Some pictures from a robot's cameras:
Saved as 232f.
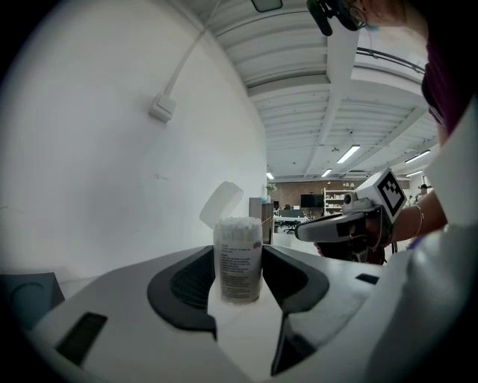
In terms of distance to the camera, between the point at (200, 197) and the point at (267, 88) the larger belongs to the point at (267, 88).
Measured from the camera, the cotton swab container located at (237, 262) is 93 mm away.
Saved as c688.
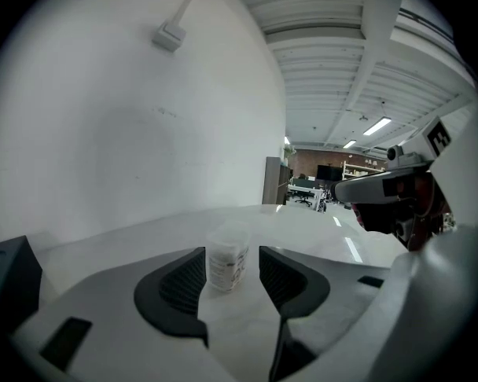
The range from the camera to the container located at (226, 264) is 119 mm.
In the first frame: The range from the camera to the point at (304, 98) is 1336 mm.
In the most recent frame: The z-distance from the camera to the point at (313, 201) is 4002 mm.
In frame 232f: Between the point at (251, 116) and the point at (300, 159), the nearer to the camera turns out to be the point at (251, 116).
